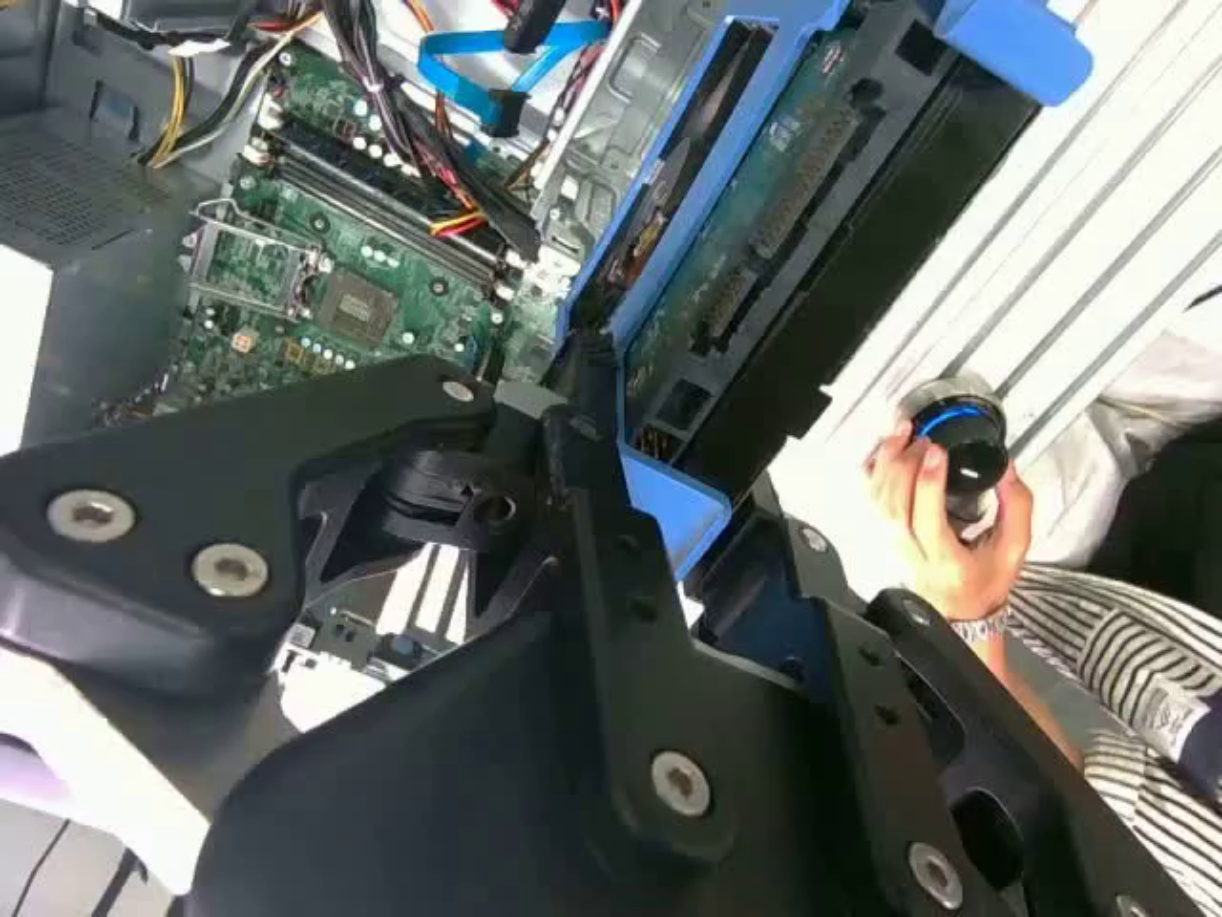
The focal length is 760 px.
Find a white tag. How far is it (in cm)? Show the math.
Location: (1169, 715)
Opposite edges: (1150, 744), (1183, 688)
Apparent size = sqrt((1183 - 1150)**2 + (744 - 688)**2) = 65 px
Real size ~ 5.9 cm
Distance from the camera = focal length * real size / apparent size = 760 * 5.9 / 65 = 69.0 cm
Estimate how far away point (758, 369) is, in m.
0.120
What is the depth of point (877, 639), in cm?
9.6
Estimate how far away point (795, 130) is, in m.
0.111
